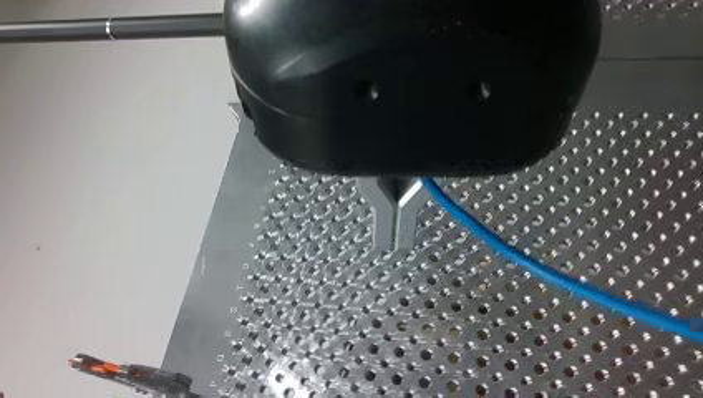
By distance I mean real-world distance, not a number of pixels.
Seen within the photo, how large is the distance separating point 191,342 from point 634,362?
0.333 metres

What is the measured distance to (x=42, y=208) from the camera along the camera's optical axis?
4.420 feet

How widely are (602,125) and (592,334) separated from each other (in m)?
0.191

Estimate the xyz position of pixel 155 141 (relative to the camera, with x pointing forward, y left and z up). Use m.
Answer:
(1.385, 0.554, 0.200)

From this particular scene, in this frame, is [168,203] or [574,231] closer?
[574,231]

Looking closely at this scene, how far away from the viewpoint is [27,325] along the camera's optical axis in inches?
46.68

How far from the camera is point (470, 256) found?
1.338 feet

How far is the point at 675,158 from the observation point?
418 mm

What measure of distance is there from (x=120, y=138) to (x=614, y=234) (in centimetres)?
135.5

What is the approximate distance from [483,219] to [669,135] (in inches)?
6.89

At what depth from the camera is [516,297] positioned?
0.384m

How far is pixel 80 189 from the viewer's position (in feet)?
4.429

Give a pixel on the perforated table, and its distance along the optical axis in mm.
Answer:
(498,355), 367 mm

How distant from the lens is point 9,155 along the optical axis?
57.65 inches

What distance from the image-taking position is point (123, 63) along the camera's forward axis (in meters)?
1.581

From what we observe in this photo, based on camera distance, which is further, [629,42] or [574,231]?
[629,42]

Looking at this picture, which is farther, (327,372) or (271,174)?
(271,174)

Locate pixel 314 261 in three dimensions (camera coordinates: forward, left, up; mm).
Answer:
(431, 37, -40)

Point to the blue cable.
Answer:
(547, 274)
